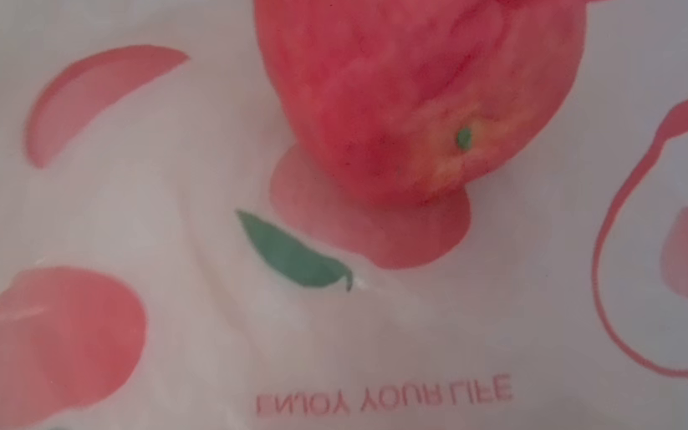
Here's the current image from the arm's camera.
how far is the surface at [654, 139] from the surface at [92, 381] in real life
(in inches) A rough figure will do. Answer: 6 in
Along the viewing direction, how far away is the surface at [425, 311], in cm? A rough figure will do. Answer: 15 cm
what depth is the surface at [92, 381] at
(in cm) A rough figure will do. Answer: 14 cm
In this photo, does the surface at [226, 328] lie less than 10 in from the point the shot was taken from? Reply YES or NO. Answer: YES
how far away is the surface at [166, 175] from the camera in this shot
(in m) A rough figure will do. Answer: 0.16 m
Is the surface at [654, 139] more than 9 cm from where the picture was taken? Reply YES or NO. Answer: YES
